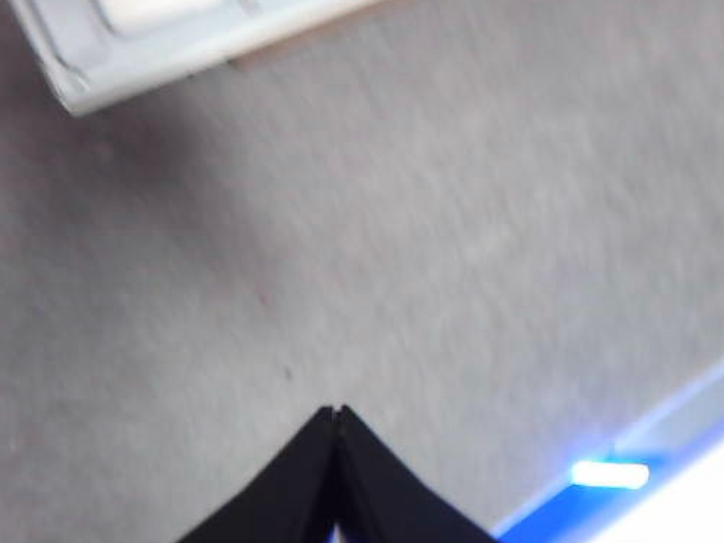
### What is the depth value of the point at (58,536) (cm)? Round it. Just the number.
27

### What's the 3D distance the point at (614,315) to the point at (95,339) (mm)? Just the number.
249

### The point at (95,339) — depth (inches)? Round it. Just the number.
11

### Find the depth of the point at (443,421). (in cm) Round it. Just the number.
31

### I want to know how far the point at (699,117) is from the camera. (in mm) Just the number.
367

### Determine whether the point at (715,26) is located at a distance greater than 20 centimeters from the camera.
yes

